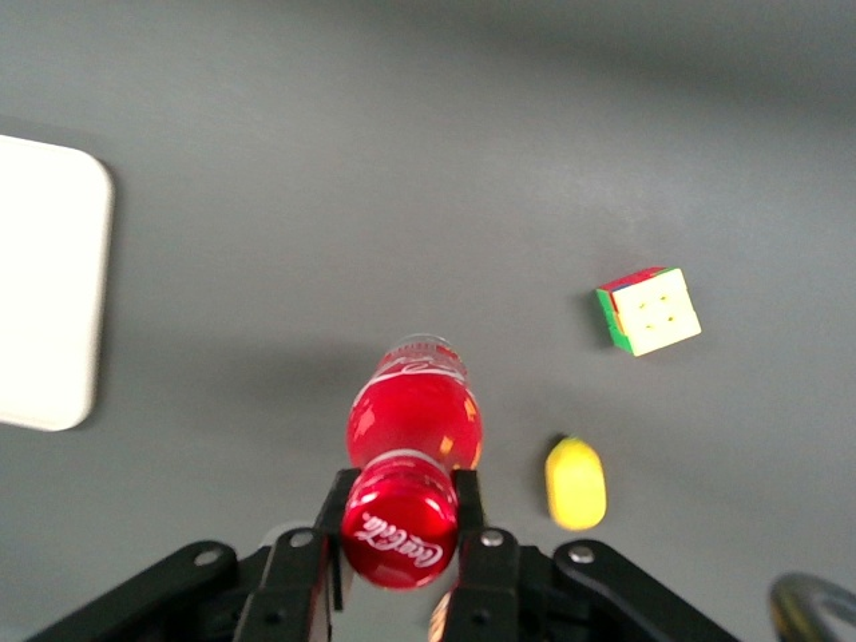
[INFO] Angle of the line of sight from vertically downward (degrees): 8°
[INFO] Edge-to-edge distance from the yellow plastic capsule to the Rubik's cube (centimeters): 8.1cm
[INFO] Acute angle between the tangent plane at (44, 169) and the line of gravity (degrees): 90°
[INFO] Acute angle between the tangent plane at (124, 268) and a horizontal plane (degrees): 0°
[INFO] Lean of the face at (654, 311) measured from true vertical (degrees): 88°
